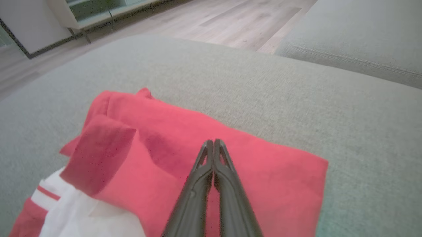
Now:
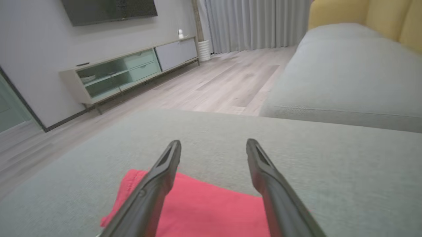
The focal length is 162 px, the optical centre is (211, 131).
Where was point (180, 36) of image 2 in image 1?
out of view
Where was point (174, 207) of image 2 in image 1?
[159, 143]
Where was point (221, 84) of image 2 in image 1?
[230, 21]
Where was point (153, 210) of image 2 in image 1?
on the gripper
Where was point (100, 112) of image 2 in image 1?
[89, 41]
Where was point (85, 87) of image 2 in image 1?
[70, 7]
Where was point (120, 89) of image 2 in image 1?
[110, 13]
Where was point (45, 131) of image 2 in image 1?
[29, 57]
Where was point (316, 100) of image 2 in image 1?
[348, 46]
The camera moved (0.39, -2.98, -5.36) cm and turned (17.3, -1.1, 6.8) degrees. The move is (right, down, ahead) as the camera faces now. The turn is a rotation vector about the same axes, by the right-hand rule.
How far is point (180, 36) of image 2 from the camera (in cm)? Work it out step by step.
In image 1: out of view, so can't triangulate
Depth ≈ 271.4 cm
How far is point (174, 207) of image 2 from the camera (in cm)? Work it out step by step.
In image 1: (159, 143)
Lens distortion: small
Without the rotation = (159, 143) rotated by (-17.3, 1.1, -6.8) degrees = (163, 201)
Shift in x = 163 − 174 = -11 px
Pixels from centre = 163 − 211 = -48 px
Depth = (focal length × move right − pixels from centre × move ahead) ÷ shift = (162 × 0.39 − (-48) × (-5.36)) ÷ (-11) = (63.18 − 257.28) ÷ (-11) = -194.1 ÷ (-11) = 17.6 cm
